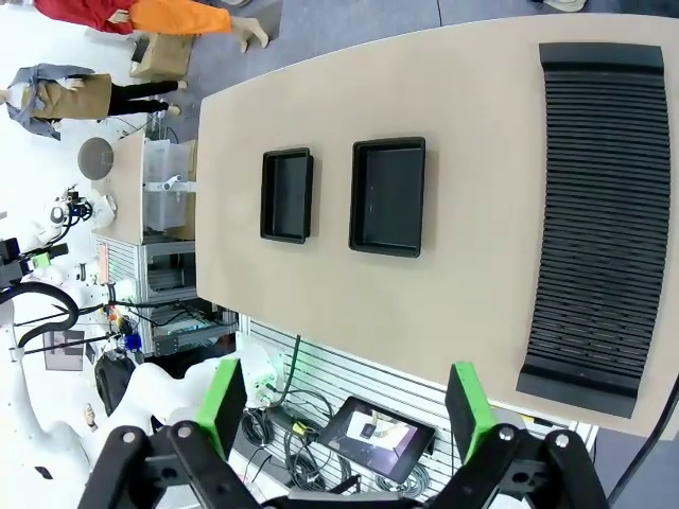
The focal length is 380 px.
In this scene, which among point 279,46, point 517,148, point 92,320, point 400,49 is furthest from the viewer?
point 92,320

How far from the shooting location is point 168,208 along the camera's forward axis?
2.043m

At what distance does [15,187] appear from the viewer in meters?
2.283

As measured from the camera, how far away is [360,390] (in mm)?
907

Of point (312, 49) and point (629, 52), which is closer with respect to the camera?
point (629, 52)

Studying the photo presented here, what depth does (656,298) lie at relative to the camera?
14.18 inches

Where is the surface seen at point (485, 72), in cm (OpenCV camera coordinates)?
(22.5, -29.5, 50.0)

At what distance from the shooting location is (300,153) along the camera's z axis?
0.732 metres

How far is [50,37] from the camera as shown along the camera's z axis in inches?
88.89

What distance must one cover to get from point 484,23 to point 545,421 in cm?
70.9

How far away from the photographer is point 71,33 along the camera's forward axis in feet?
7.914

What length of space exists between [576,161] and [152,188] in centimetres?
193.7

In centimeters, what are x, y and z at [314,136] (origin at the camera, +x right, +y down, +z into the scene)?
(-4.8, -26.0, 73.6)

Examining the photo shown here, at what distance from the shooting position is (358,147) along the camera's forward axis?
63.7 centimetres

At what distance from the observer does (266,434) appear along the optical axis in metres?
1.159

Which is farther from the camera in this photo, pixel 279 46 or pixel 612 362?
pixel 279 46

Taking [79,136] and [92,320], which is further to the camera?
[79,136]

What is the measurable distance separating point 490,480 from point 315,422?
102.7cm

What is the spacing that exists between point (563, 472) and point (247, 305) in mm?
902

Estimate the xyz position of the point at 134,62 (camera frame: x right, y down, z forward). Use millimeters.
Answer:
(-1864, -1854, 2759)

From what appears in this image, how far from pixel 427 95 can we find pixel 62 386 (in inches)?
128.93

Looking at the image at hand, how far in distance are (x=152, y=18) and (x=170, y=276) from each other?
1.678 m

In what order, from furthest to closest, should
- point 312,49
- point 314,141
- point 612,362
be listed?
point 312,49
point 314,141
point 612,362
